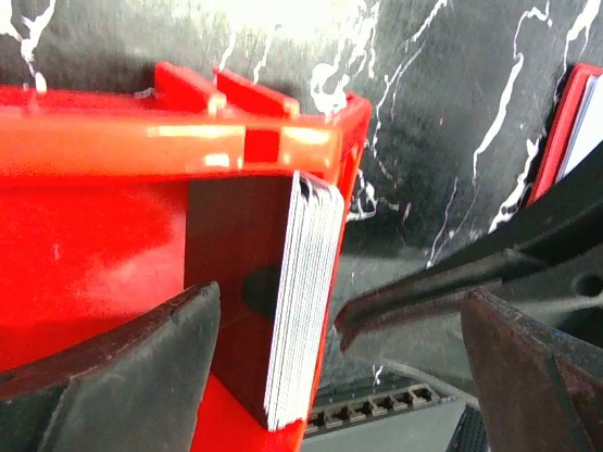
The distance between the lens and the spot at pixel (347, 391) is 0.25 m.
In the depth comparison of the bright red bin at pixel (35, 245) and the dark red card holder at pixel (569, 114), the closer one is the bright red bin.
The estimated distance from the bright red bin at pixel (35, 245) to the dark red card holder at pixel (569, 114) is 0.25 m.
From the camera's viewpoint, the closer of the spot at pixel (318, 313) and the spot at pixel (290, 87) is the spot at pixel (318, 313).
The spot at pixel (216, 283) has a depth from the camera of 0.15 m.
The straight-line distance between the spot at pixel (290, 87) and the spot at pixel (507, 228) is 0.09 m.
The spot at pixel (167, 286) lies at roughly 0.17 m from the camera.
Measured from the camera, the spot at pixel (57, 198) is 0.15 m away.
